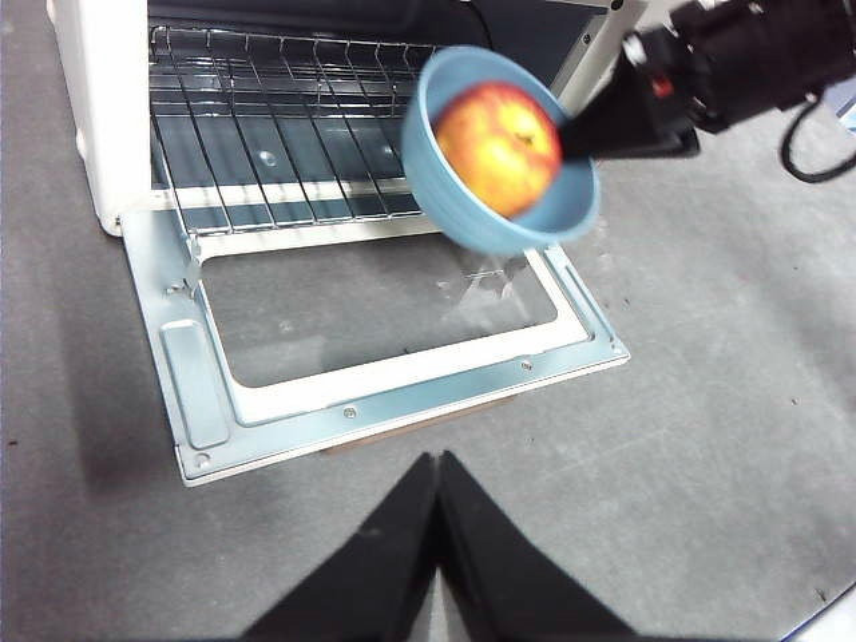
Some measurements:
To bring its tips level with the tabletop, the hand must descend twenty-two centimetres.
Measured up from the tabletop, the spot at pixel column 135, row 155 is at nine centimetres.
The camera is thirty-three centimetres above the tabletop.
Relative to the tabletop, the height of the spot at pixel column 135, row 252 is three centimetres.
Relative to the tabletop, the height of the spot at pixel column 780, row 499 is zero centimetres.
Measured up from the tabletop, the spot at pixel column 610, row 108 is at seventeen centimetres.
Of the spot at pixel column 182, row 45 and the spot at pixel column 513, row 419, the spot at pixel column 182, row 45 is higher.
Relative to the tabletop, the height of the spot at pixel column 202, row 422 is four centimetres.
